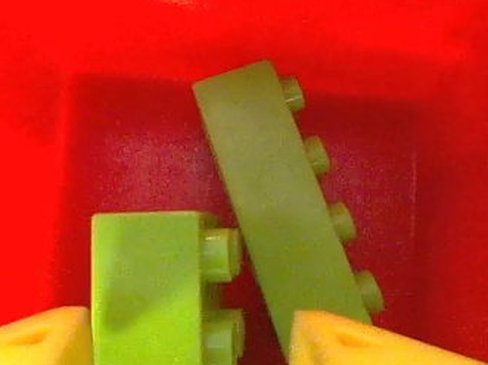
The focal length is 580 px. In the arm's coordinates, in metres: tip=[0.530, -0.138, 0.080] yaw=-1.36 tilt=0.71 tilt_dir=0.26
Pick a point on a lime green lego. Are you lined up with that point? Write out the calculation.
Lime green lego: at (149, 328)
Spot straight below the gripper: (192, 336)
Gap right in the image ≈ -0.008 m
Gap up in the image ≈ 0.002 m
Image right, in the arm's axes = (cos(yaw), sin(yaw)) = (cos(-1.36), sin(-1.36)) = (0.209, -0.978)
Image up, in the arm's axes = (-sin(yaw), cos(yaw)) = (0.978, 0.209)
Move = gap right × image right + gap up × image up = -0.008 × (0.209, -0.978) + 0.002 × (0.978, 0.209) = (0.000, 0.008) m
New position = tip + move = (0.530, -0.138) + (0.000, 0.008) = (0.530, -0.130) m
Length of the move = √(0.000² + 0.008²) = 0.008 m
Lined up (within 0.02 m)? 0.008 < 0.02, so yes
